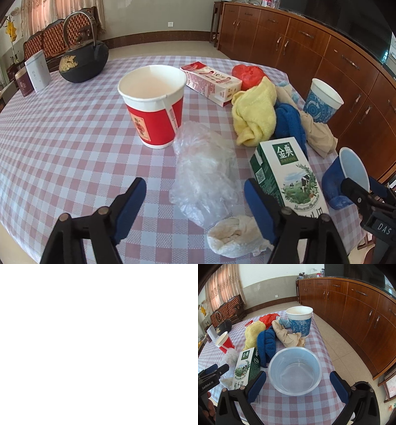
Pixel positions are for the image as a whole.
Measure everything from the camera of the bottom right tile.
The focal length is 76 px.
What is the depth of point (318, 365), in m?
0.114
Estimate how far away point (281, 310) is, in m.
1.702
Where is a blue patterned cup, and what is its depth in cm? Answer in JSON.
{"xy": [300, 321], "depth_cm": 17.7}
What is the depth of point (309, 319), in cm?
18.0
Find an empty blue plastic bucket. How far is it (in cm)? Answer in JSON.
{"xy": [296, 369], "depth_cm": 16.4}
